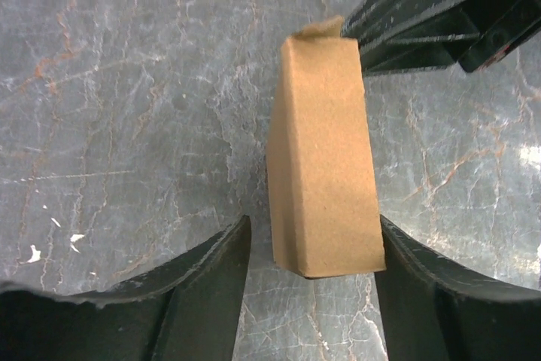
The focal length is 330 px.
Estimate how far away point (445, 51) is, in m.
0.167
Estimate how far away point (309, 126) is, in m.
0.110
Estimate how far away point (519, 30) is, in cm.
14.1
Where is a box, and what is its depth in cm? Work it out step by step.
Position in the image: (323, 192)
Endpoints: (303, 29), (331, 276)
Size in the image = sqrt((331 - 303)**2 + (276 - 29)**2) = 249 px
Physical size ~ 8.5 cm
Depth = focal length * physical size / size in the image = 330 * 8.5 / 249 = 11.3 cm
